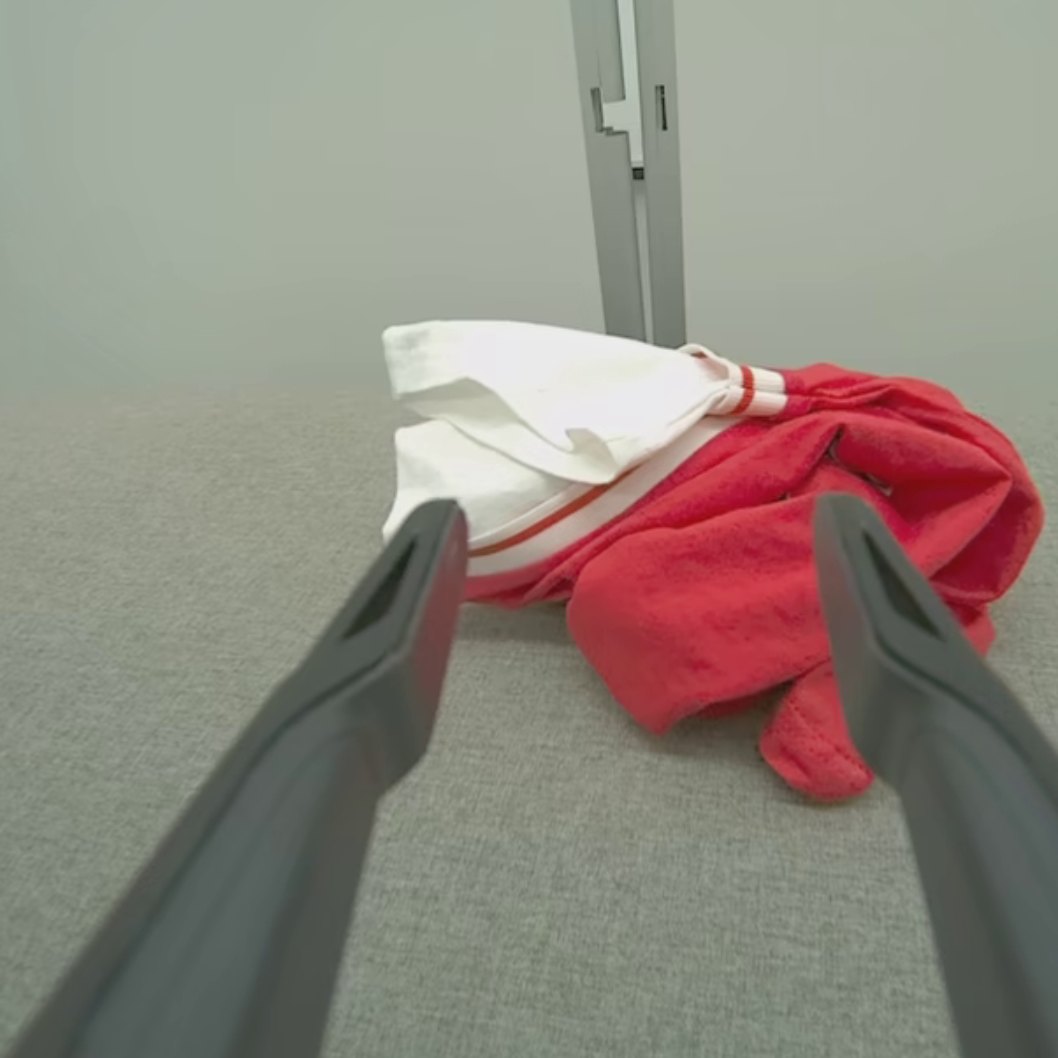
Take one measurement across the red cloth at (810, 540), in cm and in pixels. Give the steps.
Actual size ≈ 13.7 cm
Edge pixels: (648, 728), (942, 390)
Size in pixels = √((942 - 648)² + (728 - 390)²) = 448 px
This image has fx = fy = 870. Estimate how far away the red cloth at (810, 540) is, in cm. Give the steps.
Distance = focal length · actual size / size in pixels = 870 · 13.7 / 448 = 26.6 cm
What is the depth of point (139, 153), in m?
0.843
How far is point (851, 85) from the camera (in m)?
0.681
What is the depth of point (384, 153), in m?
0.791
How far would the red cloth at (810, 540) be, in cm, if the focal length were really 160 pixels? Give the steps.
Distance = focal length · actual size / size in pixels = 160 · 13.7 / 448 = 4.9 cm
